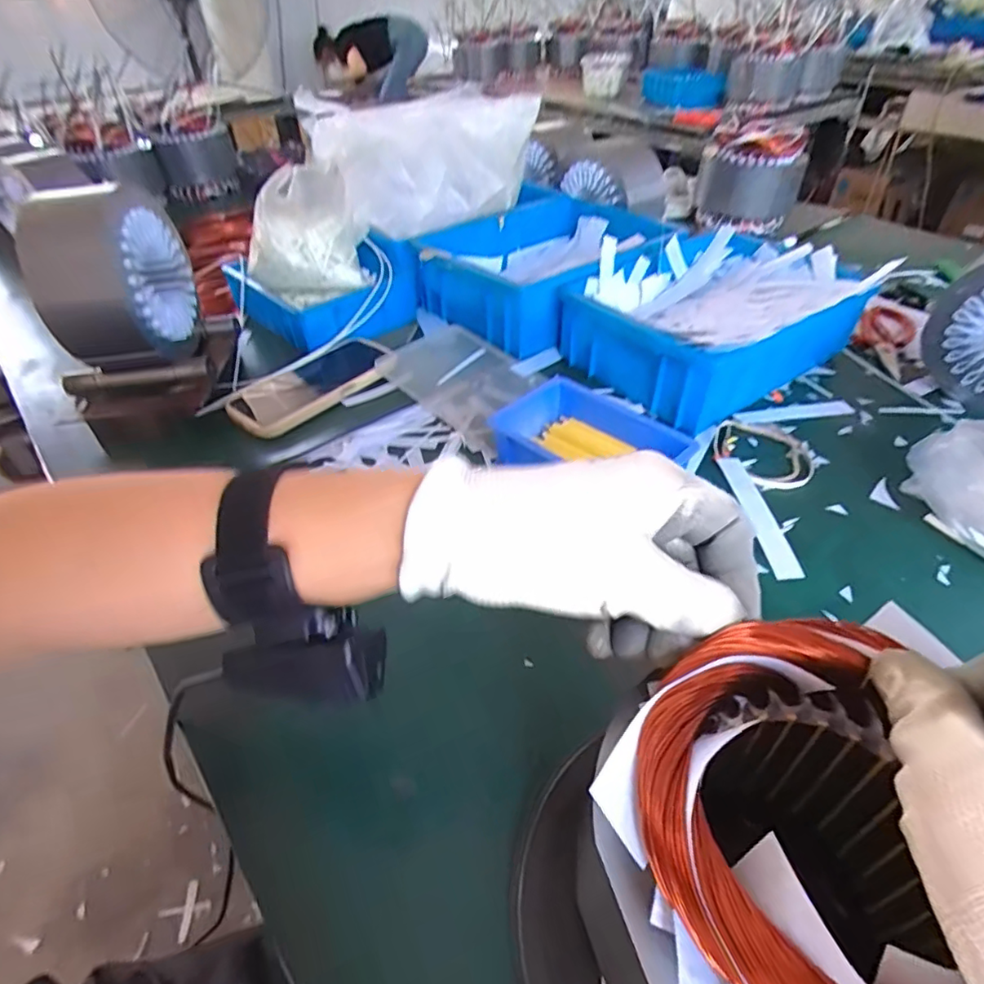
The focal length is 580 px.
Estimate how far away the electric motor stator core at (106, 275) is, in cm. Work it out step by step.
Edge pixels: (20, 274), (194, 274)
Actual span ≈ 15.8 cm
Apparent span = 194 - 20 = 174 px
Depth = focal length * actual span / apparent span = 580 * 15.8 / 174 = 52.7 cm
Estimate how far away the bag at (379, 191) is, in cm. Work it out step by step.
Edge pixels: (256, 198), (517, 198)
Actual span ≈ 30.0 cm
Apparent span = 517 - 256 = 261 px
Depth = focal length * actual span / apparent span = 580 * 30.0 / 261 = 66.7 cm
